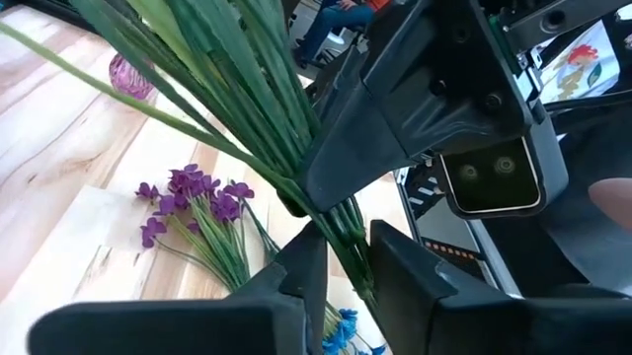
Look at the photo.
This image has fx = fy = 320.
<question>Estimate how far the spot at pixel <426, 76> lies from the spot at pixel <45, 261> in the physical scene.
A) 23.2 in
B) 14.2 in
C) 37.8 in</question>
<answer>B</answer>
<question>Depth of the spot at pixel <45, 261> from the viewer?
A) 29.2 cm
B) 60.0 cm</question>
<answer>A</answer>
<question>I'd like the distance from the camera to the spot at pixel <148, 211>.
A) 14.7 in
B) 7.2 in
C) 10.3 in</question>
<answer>A</answer>
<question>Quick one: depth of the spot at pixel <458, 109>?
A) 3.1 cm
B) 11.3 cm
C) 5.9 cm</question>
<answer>B</answer>
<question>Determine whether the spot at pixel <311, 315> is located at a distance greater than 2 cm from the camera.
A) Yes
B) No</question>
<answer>A</answer>
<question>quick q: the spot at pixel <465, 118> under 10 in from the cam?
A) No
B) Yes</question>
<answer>B</answer>
